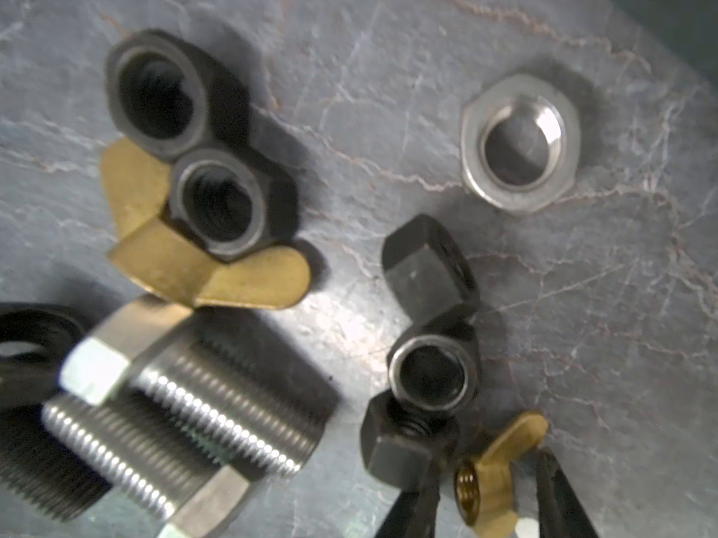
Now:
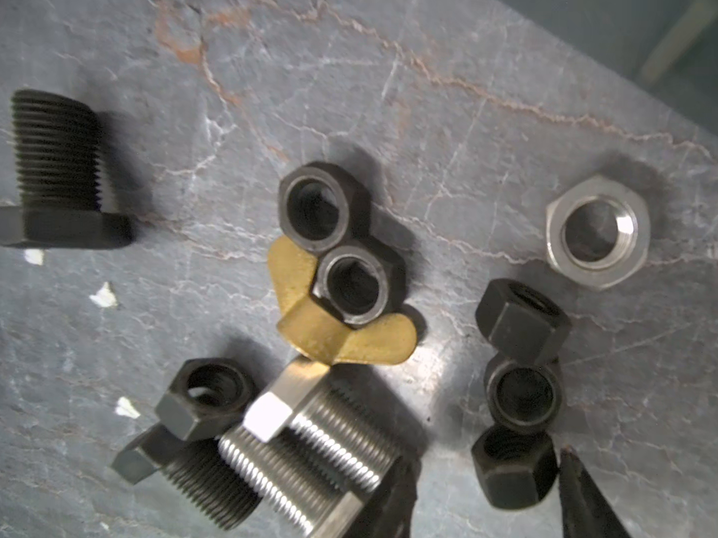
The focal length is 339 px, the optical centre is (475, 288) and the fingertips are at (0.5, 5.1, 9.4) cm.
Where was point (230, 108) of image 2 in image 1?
out of view
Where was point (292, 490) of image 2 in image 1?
[148, 466]
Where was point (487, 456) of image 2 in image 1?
[388, 416]
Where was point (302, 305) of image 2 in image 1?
[147, 227]
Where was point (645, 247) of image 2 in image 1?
[575, 165]
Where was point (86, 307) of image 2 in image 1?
out of view
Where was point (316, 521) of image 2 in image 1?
[180, 502]
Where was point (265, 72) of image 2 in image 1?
out of view
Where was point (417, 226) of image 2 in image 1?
[310, 138]
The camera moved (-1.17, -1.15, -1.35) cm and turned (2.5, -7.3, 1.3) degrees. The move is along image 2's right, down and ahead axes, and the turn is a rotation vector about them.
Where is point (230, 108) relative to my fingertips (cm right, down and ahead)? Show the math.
Match in image 1: out of view, so can't triangulate
Depth by eye ≈ 9.9 cm
Right of the camera ≈ -7.2 cm
Down from the camera ≈ -4.9 cm
Offset = (right, down, depth) - fingertips = (-7.2, -4.9, 9.9) - (0.5, 5.1, 9.4) = (-7.7, -10.0, 0.5) cm
Between the fingers? no
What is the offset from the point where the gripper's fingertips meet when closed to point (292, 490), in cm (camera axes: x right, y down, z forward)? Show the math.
Match in image 1: (148, 466)
Lens distortion: small
With the camera's turn undone = (148, 466) rotated by (-2.5, 7.3, -1.3) degrees = (220, 472)
Parallax in x = 220 - 292 = -72 px
Pixels from centre = 220 - 475 = -255 px
Depth = (focal length × move right - pixels from centre × move ahead) / parallax = (339 × (-1.17) - (-255) × (-1.35)) / (-72) = (-396.63 - 344.25) / (-72) = -740.88 / (-72) = 10.3 cm
Right of the camera ≈ -5.6 cm
Down from the camera ≈ 5.8 cm
Offset = (right, down, depth) - fingertips = (-5.6, 5.8, 10.3) - (0.5, 5.1, 9.4) = (-6.1, 0.7, 0.9) cm
Between the fingers? no
